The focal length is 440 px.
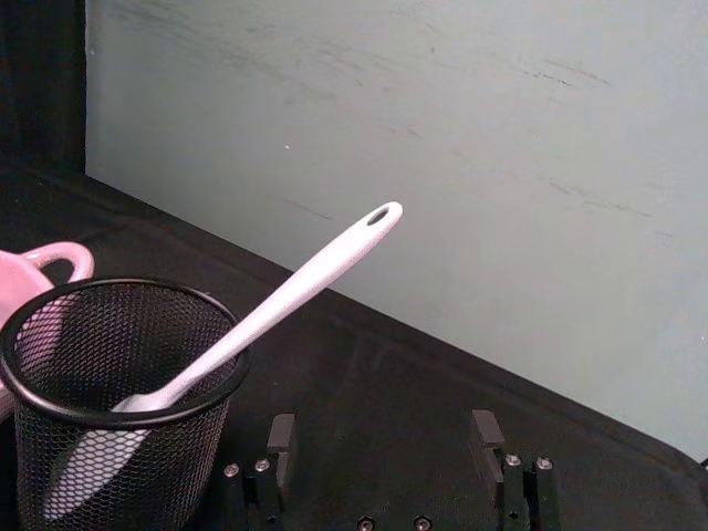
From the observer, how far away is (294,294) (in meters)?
0.181

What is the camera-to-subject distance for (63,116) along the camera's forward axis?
785mm

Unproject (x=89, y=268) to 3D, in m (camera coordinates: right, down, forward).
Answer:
(-0.155, 0.001, 0.253)

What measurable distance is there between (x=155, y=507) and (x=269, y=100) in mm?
653

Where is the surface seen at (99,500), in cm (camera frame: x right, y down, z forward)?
(-9.9, 9.1, 16.8)

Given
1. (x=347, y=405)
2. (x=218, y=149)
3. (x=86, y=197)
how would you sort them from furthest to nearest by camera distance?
(x=218, y=149) → (x=86, y=197) → (x=347, y=405)

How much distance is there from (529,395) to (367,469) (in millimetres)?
184

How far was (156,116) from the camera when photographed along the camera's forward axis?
78.7cm

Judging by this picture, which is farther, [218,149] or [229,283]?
[218,149]

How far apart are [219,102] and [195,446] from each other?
68.4 centimetres

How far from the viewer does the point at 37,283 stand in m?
0.248

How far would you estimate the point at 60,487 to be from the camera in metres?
0.166

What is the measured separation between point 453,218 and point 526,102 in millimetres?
197

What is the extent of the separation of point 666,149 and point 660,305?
236 mm

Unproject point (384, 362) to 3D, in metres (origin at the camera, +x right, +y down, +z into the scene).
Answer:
(0.027, 0.084, 0.381)

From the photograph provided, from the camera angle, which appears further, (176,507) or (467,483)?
(467,483)

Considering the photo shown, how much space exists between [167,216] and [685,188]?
669 millimetres

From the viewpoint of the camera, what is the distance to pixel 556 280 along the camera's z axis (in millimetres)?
689

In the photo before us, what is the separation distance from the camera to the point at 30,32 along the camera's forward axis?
2.339ft

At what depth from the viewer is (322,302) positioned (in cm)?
42.5

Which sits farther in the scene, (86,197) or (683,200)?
(683,200)

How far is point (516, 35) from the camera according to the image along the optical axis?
58.2cm

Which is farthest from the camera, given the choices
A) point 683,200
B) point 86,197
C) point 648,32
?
point 683,200
